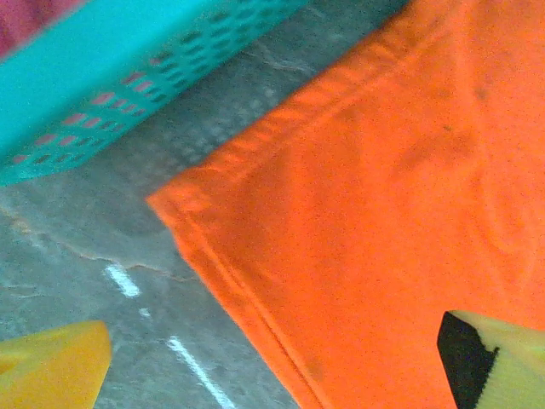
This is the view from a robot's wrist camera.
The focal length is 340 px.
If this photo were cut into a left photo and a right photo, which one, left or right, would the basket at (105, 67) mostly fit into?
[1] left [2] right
[1]

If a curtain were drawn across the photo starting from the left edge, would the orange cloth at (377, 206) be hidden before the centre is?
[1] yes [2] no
[2]

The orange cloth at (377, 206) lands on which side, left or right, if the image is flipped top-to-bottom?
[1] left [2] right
[2]

